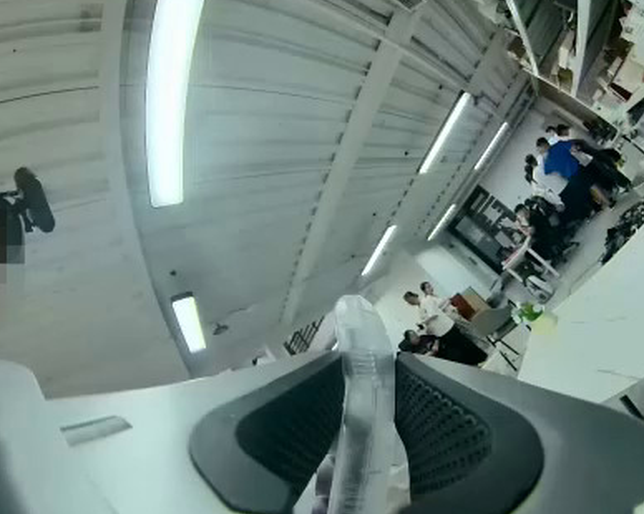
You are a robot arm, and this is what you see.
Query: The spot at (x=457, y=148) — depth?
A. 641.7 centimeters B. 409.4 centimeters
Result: B.
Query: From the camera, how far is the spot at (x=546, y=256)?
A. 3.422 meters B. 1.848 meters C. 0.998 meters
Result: A.
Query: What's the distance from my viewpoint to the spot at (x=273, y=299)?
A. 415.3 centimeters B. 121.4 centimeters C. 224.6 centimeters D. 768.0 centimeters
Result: A.
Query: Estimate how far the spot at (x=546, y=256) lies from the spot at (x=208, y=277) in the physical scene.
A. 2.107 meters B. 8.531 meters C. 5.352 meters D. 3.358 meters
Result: C.
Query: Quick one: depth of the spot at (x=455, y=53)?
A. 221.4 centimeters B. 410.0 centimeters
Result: A.
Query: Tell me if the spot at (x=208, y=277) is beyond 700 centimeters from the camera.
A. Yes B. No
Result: B.
